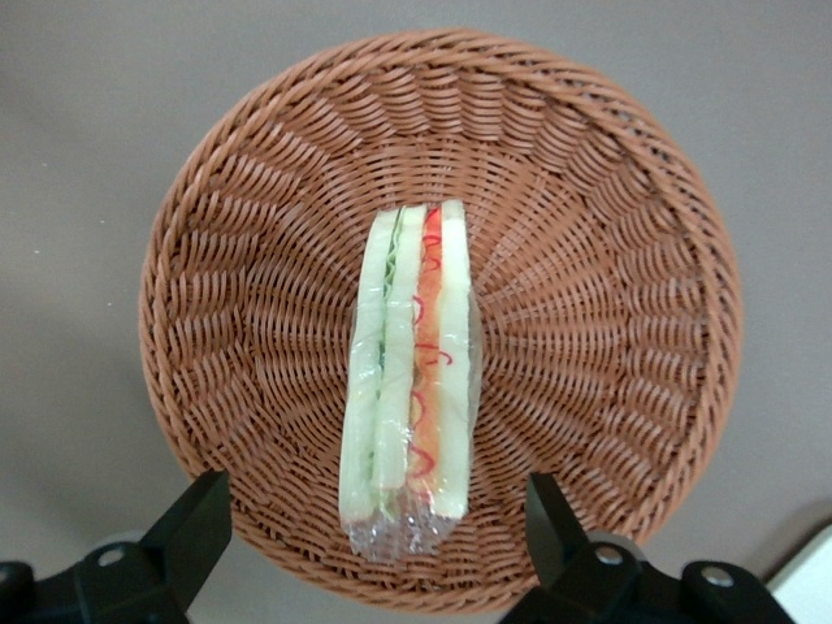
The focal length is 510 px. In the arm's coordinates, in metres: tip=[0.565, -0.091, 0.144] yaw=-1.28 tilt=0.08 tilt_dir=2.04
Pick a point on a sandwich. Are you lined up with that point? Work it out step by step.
Sandwich: at (410, 410)
Spot straight below the gripper: (390, 450)
Error right in the picture ≈ 0.006 m
Error up in the picture ≈ 0.011 m
Picture right, in the arm's axes = (cos(yaw), sin(yaw)) = (cos(-1.28), sin(-1.28)) = (0.287, -0.958)
Picture up, in the arm's axes = (-sin(yaw), cos(yaw)) = (0.958, 0.287)
Move = error right × picture right + error up × picture up = 0.006 × (0.287, -0.958) + 0.011 × (0.958, 0.287) = (0.012, -0.003) m
Target = tip + move = (0.565, -0.091) + (0.012, -0.003) = (0.577, -0.094) m
Length of the move = √(0.012² + (-0.003)²) = 0.012 m
Lined up (within 0.02 m)? 0.012 < 0.02, so yes
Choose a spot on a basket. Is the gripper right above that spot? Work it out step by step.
Basket: at (234, 261)
Spot straight below the gripper: (390, 450)
Error right in the picture ≈ -0.098 m
Error up in the picture ≈ 0.063 m
Picture right, in the arm's axes = (cos(yaw), sin(yaw)) = (cos(-1.28), sin(-1.28)) = (0.287, -0.958)
Picture up, in the arm's axes = (-sin(yaw), cos(yaw)) = (0.958, 0.287)
Move = error right × picture right + error up × picture up = -0.098 × (0.287, -0.958) + 0.063 × (0.958, 0.287) = (0.032, 0.112) m
Target = tip + move = (0.565, -0.091) + (0.032, 0.112) = (0.597, 0.021) m
Length of the move = √(0.032² + 0.112²) = 0.116 m
Lined up (within 0.02 m)? 0.116 ≥ 0.02, so no
